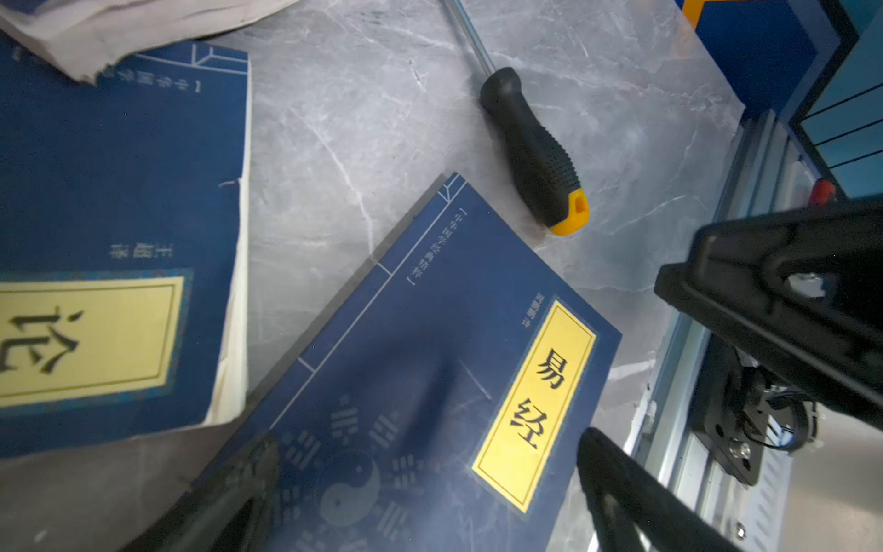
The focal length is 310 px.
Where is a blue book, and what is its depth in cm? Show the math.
Position in the image: (427, 412)
Edge pixels: (323, 328), (554, 523)
Apparent size = sqrt((554 - 323)^2 + (523 - 328)^2) = 302 px
Actual size ≈ 13.4 cm
Distance from the camera = focal length * actual size / apparent size = 310 * 13.4 / 302 = 13.8 cm
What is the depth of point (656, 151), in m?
0.262
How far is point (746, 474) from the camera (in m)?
0.220
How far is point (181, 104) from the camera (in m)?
0.112
